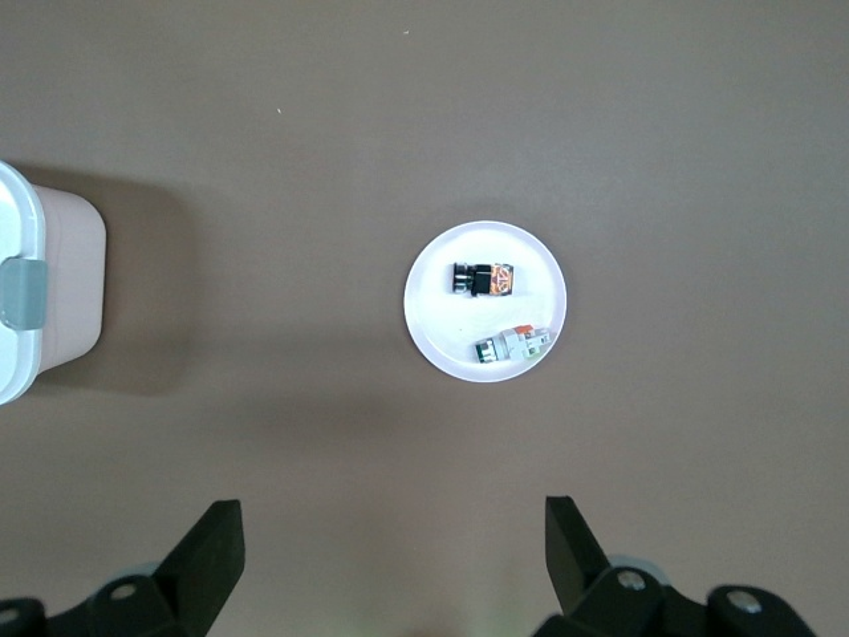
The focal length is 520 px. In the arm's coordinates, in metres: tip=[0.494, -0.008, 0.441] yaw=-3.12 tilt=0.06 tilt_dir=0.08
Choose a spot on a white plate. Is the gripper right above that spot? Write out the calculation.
White plate: at (446, 321)
Spot straight below the gripper: (439, 326)
Error right in the picture ≈ 0.008 m
Error up in the picture ≈ 0.005 m
Picture right, in the arm's axes = (cos(yaw), sin(yaw)) = (cos(-3.12), sin(-3.12)) = (-1.000, -0.022)
Picture up, in the arm's axes = (-sin(yaw), cos(yaw)) = (0.022, -1.000)
Move = error right × picture right + error up × picture up = 0.008 × (-1.000, -0.022) + 0.005 × (0.022, -1.000) = (-0.008, -0.005) m
Goal = tip + move = (0.494, -0.008) + (-0.008, -0.005) = (0.486, -0.013) m
Length of the move = √((-0.008)² + (-0.005)²) = 0.009 m
Lined up (within 0.02 m)? 0.009 < 0.02, so yes
